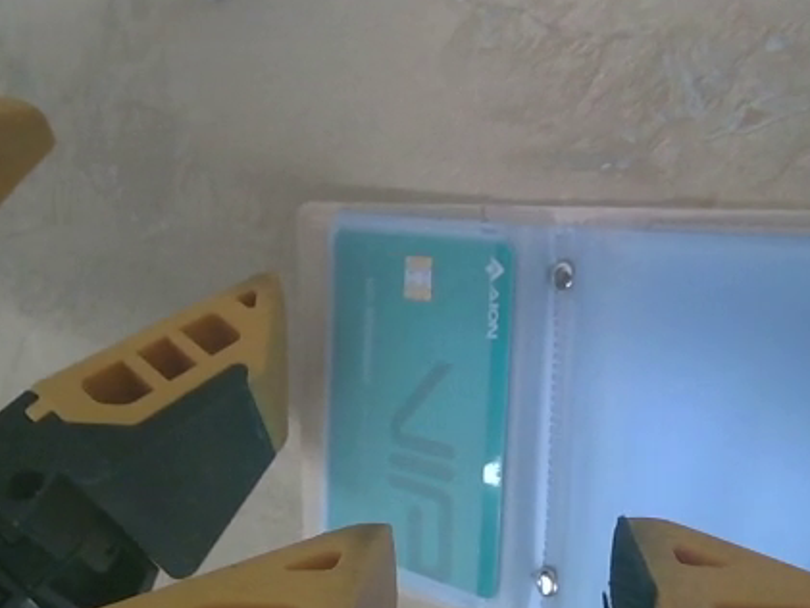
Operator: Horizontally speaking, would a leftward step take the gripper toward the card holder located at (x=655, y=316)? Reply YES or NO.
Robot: NO
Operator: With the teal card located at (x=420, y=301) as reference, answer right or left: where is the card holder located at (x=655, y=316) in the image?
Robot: Right
